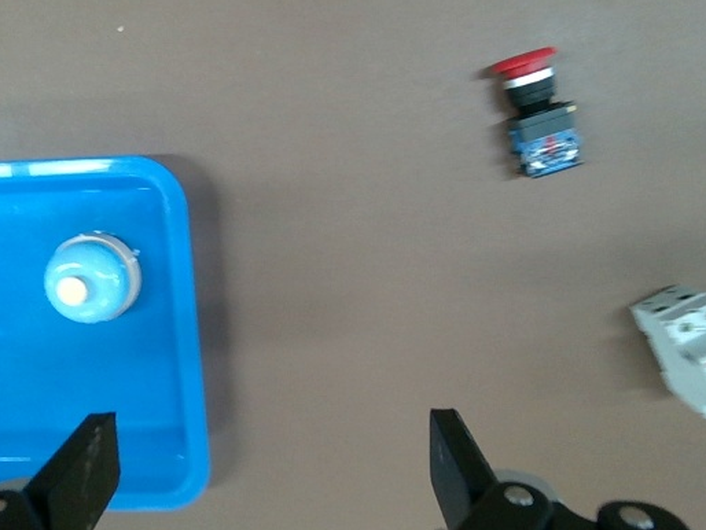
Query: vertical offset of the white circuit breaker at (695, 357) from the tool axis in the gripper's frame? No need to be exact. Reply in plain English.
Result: The gripper should go 4 centimetres down.
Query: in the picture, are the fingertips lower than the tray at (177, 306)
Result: Yes.
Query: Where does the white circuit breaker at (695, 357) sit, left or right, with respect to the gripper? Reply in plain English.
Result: I'd say right.
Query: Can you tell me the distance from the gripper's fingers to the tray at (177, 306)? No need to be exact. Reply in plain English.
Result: It measures 22 centimetres.
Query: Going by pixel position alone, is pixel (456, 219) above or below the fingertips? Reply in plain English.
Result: In the shot, pixel (456, 219) is above the fingertips.
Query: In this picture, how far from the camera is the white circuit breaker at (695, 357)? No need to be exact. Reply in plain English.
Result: 32 centimetres from the camera.
